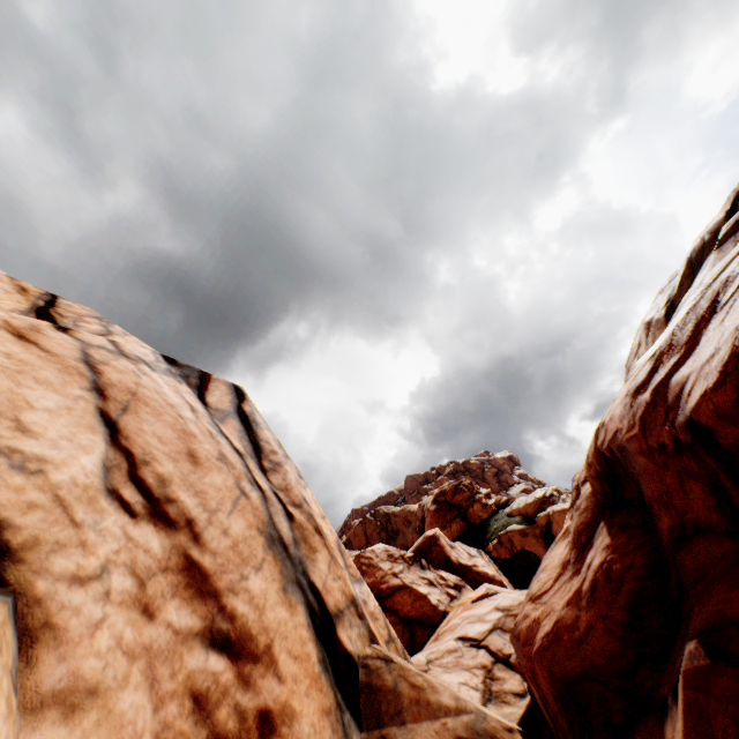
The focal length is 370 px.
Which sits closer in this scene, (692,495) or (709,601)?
(709,601)

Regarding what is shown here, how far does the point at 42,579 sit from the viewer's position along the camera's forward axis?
12.9 ft

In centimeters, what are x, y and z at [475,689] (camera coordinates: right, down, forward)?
(319, 968, 1116)

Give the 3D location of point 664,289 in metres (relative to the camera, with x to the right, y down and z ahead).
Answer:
(10.93, -2.97, 13.70)

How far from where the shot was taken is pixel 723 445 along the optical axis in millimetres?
4660

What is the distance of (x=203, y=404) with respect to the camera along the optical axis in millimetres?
10461

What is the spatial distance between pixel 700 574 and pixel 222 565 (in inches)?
305

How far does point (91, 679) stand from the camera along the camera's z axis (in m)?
3.89

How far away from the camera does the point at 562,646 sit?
7422 mm

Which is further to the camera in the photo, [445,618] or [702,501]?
[445,618]

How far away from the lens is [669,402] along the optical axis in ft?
18.5

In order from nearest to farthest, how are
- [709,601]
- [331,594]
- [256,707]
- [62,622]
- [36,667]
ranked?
1. [36,667]
2. [62,622]
3. [709,601]
4. [256,707]
5. [331,594]

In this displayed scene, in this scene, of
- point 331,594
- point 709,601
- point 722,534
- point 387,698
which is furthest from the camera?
point 331,594

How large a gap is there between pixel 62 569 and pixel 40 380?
280 cm

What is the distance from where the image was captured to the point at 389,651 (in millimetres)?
10047

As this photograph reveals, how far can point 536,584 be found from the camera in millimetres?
10242

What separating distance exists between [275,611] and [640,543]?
724cm

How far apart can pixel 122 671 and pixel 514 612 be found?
14.6 m

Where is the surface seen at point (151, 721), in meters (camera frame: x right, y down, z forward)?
(-2.53, 4.08, 4.29)

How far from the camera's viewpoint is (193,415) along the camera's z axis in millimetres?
9219

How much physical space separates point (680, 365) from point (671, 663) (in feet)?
14.5

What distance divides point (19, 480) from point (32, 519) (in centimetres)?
48

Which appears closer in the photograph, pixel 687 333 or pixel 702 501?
pixel 702 501
